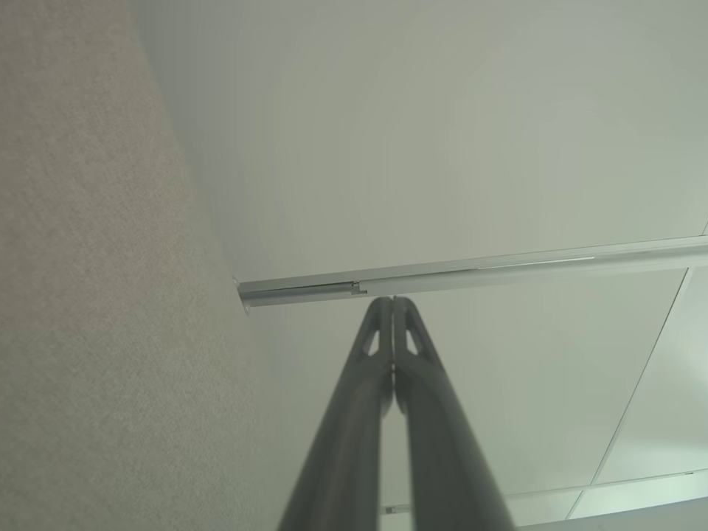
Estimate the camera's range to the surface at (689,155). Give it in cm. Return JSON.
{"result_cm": 59.6}
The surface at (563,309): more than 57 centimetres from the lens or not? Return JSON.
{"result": true}
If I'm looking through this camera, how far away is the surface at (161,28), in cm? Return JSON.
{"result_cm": 52.7}
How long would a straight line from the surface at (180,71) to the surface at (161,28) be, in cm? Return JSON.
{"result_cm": 5.4}
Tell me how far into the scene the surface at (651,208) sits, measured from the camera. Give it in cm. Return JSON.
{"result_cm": 65.4}
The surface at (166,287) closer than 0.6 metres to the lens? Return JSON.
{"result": true}
